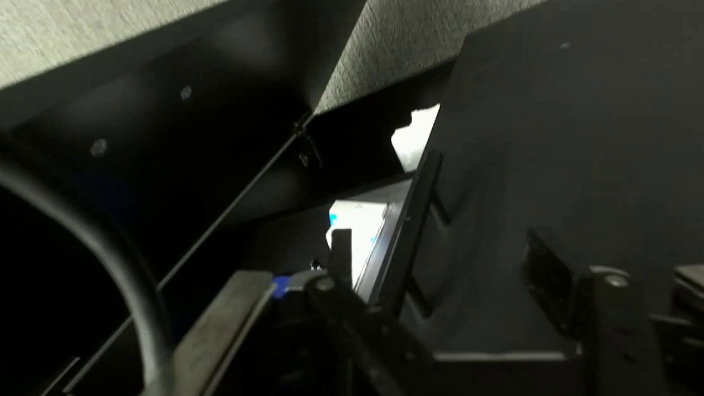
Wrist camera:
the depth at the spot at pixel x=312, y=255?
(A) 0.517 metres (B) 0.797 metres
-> A
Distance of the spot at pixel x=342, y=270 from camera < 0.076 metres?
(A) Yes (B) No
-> B
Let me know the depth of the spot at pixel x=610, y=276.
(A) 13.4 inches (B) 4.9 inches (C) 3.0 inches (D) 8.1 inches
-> B
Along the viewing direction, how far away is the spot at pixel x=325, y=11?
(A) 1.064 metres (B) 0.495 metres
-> B
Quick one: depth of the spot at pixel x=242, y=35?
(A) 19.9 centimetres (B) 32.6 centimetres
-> B
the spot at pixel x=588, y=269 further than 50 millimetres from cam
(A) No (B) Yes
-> B
